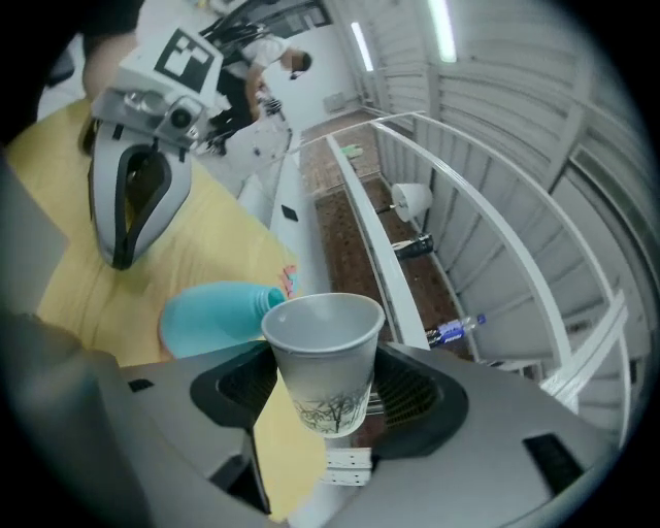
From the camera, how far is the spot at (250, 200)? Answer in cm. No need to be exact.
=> Approximately 122 centimetres.
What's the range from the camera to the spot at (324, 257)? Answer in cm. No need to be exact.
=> Approximately 125 centimetres.
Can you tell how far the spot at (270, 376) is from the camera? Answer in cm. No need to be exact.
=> Approximately 8 centimetres.
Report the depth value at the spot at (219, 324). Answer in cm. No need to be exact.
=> Approximately 10 centimetres.
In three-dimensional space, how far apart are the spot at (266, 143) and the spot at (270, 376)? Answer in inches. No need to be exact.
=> Approximately 123 inches.
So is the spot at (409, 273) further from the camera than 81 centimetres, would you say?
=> Yes.
